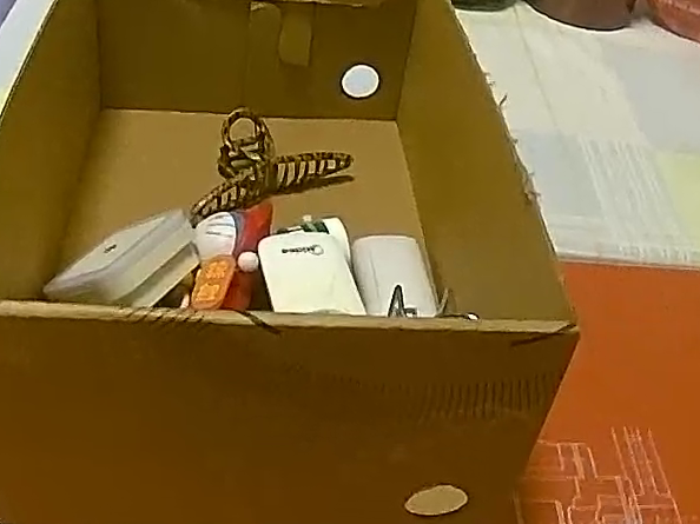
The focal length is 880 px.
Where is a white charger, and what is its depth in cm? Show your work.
Location: (306, 273)
Edge pixels: (265, 282), (350, 263)
Span in the image = √((350 − 265)² + (282 − 263)²) = 87 px
Physical span ≈ 4.2 cm
Distance from the camera = focal length × physical span / span in the image = 880 × 4.2 / 87 = 42.5 cm
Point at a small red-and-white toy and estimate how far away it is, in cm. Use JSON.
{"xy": [230, 256], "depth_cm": 42.4}
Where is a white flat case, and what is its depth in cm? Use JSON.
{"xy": [124, 267], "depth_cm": 38.9}
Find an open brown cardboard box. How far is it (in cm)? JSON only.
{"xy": [259, 420], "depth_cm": 30.0}
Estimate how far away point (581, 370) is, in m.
0.45
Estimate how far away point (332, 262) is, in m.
0.42
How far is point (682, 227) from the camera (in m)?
0.55
